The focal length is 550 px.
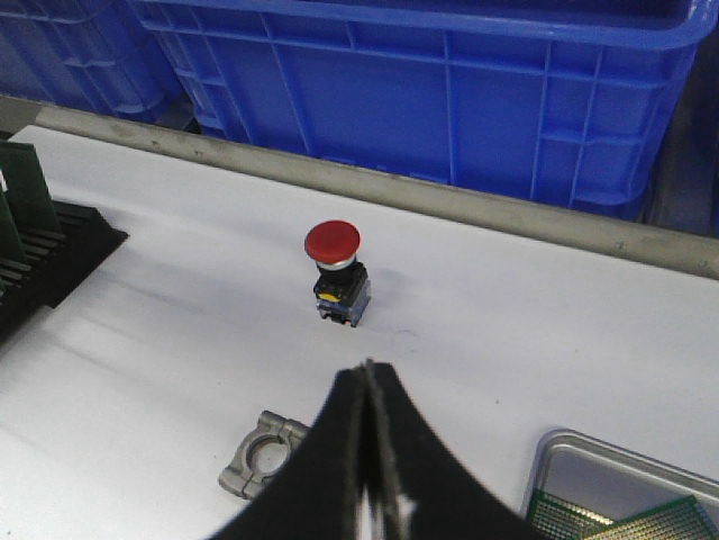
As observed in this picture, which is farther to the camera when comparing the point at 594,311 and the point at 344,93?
the point at 344,93

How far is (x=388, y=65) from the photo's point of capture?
391 millimetres

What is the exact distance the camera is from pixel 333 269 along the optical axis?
0.37m

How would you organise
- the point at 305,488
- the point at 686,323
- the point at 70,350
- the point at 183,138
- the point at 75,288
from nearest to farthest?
the point at 305,488, the point at 686,323, the point at 70,350, the point at 75,288, the point at 183,138

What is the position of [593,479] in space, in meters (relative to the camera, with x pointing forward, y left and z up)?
(0.318, -0.135, -0.127)

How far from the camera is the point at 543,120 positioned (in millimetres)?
373

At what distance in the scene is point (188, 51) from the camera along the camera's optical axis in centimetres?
46.5

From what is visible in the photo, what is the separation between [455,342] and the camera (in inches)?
15.51

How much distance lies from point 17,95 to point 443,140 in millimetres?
524

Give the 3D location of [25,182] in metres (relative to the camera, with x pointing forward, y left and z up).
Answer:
(0.458, 0.272, 0.061)

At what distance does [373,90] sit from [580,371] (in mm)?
247

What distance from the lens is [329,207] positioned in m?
0.51

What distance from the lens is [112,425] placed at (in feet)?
1.25

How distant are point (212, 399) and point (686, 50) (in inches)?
14.10

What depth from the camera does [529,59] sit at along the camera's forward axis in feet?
1.11

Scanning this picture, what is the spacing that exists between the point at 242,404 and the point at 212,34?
0.920 feet

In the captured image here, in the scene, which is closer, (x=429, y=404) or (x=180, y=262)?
(x=429, y=404)

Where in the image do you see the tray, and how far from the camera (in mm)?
(551, 451), 331 mm
